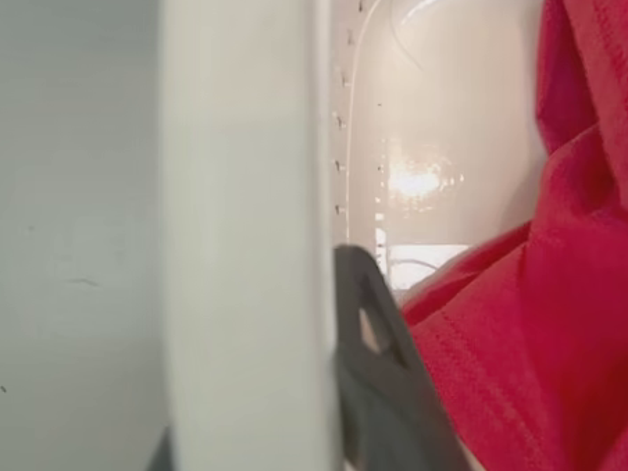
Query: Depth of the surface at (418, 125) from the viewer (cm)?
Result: 20.3 cm.
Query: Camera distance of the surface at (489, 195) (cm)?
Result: 19.9 cm.
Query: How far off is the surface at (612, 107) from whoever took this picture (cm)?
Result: 16.1 cm.
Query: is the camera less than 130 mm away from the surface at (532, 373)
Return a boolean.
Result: False
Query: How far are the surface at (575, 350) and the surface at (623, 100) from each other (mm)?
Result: 61 mm.
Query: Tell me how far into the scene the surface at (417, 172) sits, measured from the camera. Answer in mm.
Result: 200 mm.
